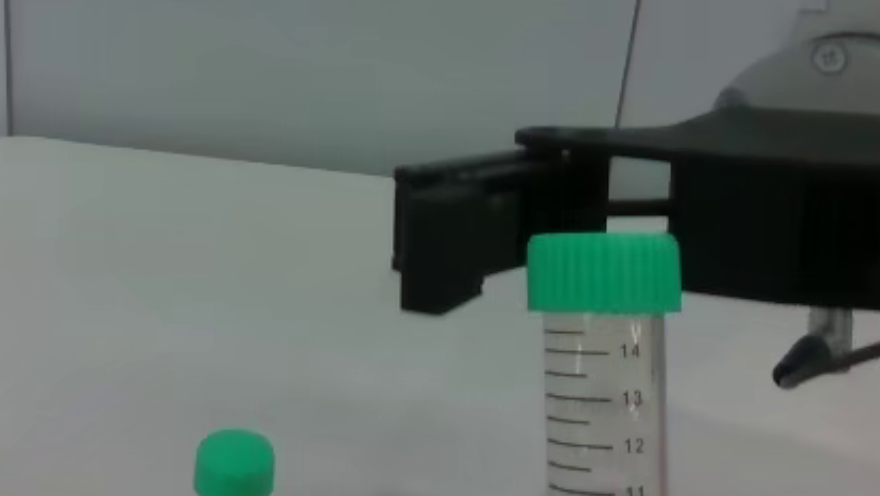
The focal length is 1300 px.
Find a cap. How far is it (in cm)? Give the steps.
Position in the image: (236, 462)
Opposite edges: (195, 469), (274, 469)
Apparent size = 274 − 195 = 79 px
Physical size ≈ 2.0 cm
Distance = focal length × physical size ÷ apparent size = 1300 × 2.0 ÷ 79 = 32.9 cm
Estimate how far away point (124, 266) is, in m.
0.670
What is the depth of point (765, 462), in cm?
55.2
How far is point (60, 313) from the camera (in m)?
0.621
